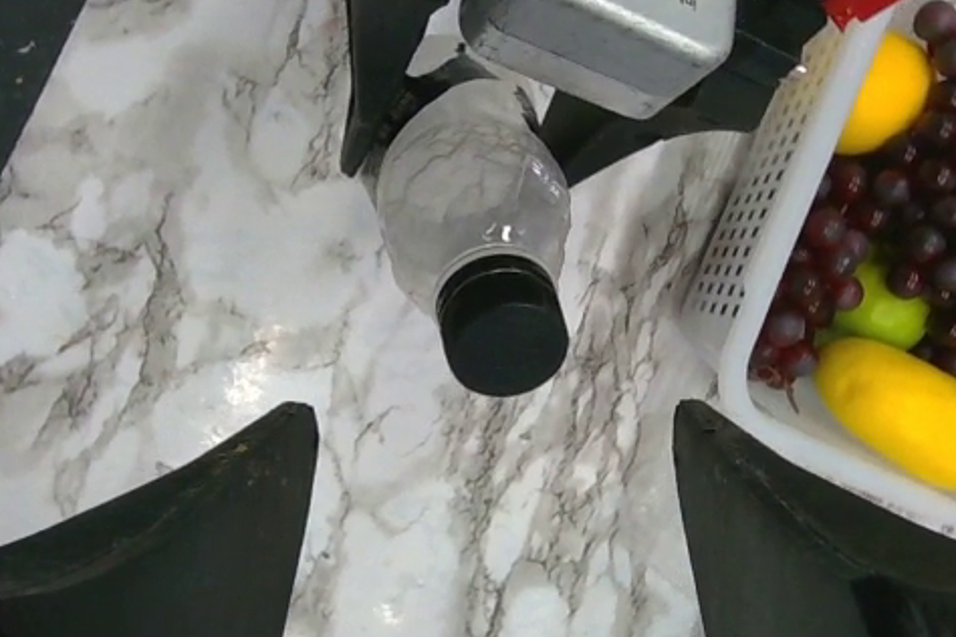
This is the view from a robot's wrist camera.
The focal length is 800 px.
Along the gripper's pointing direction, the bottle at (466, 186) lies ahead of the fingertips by 7.7 centimetres.
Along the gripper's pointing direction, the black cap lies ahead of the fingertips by 3.3 centimetres.
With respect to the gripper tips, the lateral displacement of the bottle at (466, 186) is 0.8 centimetres left.
